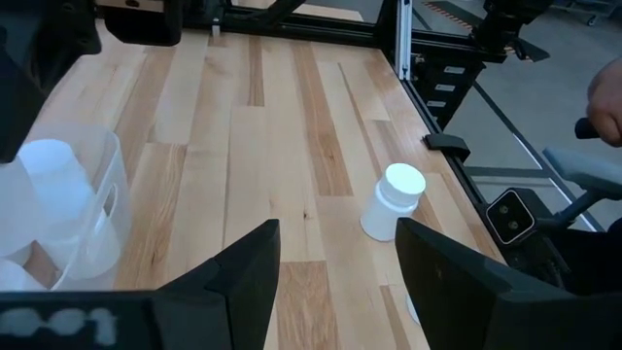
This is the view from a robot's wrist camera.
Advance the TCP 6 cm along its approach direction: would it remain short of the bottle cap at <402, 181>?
Yes
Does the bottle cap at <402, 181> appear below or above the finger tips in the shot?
Above
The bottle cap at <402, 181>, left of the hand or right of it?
Right
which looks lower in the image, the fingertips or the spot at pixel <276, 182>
The fingertips
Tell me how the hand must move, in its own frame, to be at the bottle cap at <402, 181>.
6.4 cm right; 3.7 cm down; 15.1 cm forward
